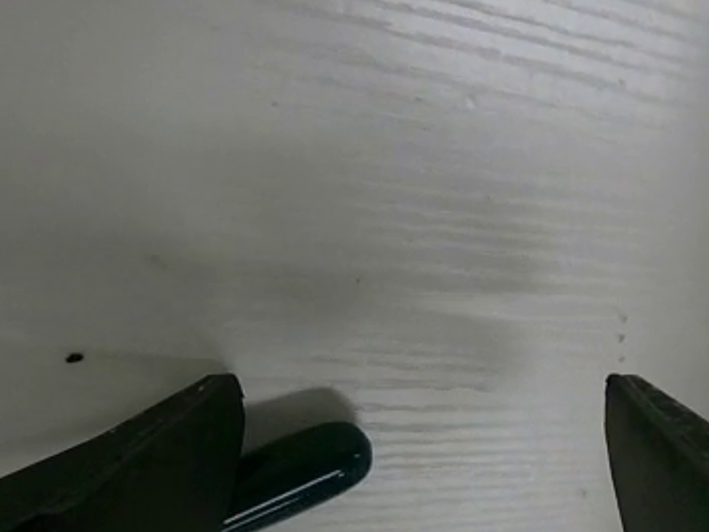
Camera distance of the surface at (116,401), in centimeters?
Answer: 14.9
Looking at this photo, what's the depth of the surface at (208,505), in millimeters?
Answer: 132
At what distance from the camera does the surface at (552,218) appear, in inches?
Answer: 6.2
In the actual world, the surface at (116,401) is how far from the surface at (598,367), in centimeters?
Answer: 10.1
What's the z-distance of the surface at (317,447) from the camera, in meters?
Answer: 0.152
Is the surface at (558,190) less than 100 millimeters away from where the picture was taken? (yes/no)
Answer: no
